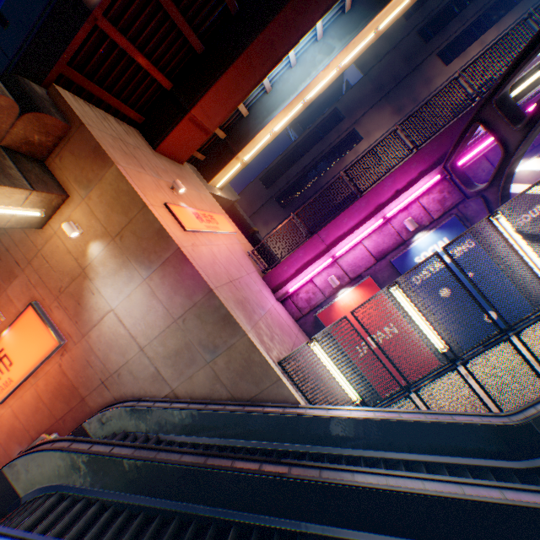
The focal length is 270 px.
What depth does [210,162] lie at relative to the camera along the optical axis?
1623cm

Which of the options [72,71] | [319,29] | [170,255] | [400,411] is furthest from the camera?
[319,29]

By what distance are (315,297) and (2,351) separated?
11.2 m

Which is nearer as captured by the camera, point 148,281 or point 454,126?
point 148,281

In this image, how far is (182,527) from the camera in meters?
5.27

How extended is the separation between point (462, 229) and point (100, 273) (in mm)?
12013

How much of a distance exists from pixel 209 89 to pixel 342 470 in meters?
12.3

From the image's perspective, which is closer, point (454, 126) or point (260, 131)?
point (454, 126)

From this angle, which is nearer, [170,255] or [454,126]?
[170,255]

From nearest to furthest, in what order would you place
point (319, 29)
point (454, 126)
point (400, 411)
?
1. point (400, 411)
2. point (454, 126)
3. point (319, 29)

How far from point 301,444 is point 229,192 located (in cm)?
1688

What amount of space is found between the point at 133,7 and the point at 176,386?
1129 centimetres

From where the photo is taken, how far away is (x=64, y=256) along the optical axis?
8359 mm

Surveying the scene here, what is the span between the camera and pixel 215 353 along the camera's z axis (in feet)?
24.8

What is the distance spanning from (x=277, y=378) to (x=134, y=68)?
11259mm

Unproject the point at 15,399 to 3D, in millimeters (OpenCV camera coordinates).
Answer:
(-9010, 4587, 9562)

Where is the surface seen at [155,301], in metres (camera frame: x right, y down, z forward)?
(-3.31, 0.92, 7.81)

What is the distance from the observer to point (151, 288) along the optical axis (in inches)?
307

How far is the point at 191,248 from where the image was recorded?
7977mm

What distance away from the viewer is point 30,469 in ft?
20.4

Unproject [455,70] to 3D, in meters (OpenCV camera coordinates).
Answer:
(18.01, -19.40, 26.25)

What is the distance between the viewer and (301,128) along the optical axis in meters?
54.6

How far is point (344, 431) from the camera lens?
6.46 meters
